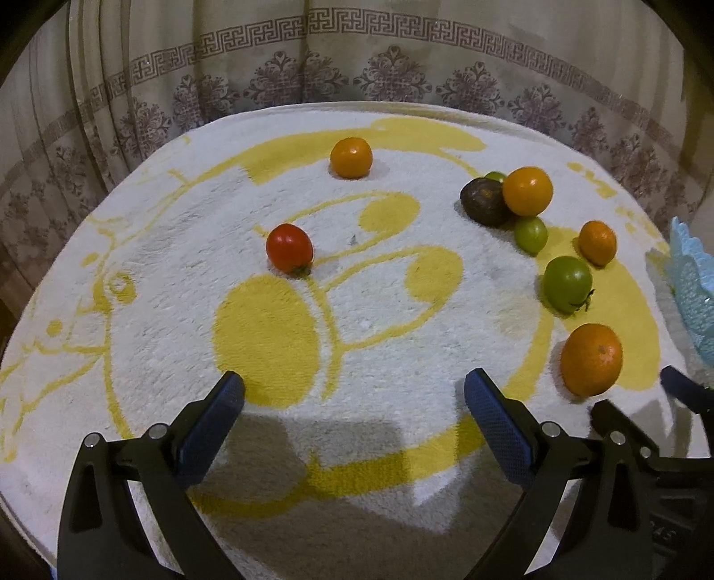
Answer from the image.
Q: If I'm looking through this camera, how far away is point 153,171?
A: The depth is 252 millimeters.
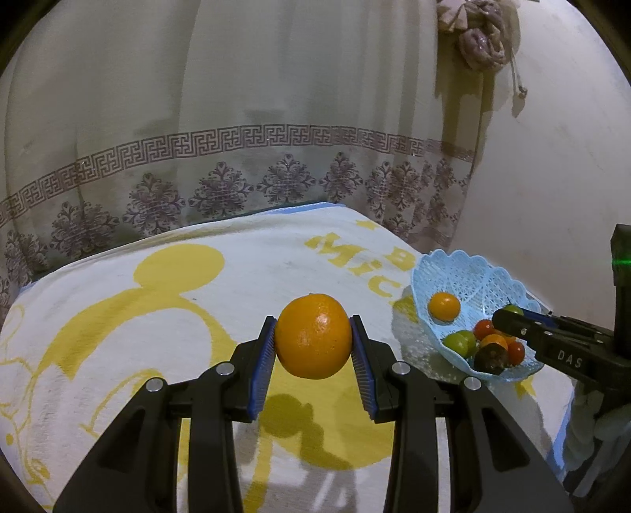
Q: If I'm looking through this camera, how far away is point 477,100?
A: The depth is 622 millimeters.
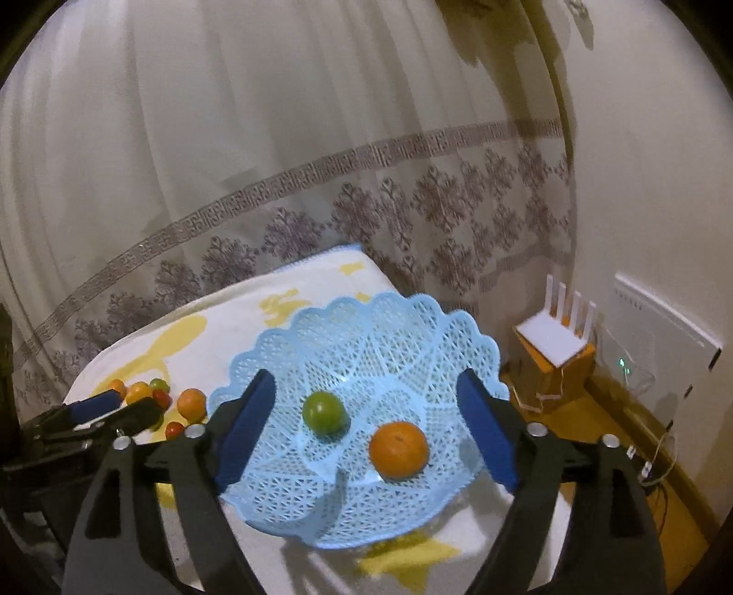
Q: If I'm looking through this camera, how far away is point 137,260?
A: The depth is 496 millimeters.
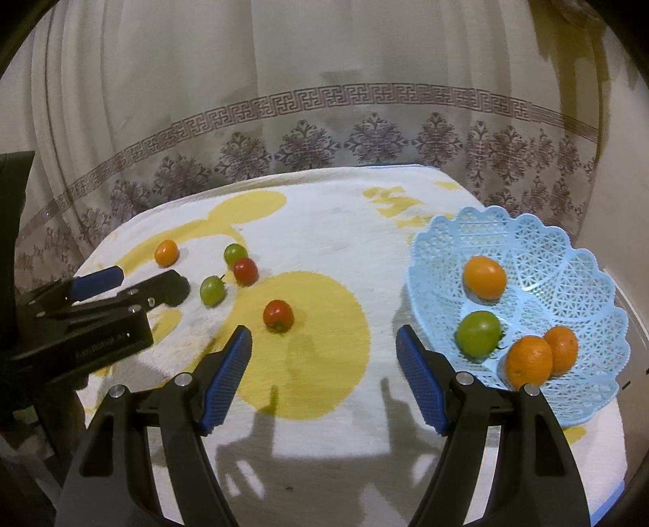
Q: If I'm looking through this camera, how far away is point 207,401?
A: The depth is 66 millimeters.
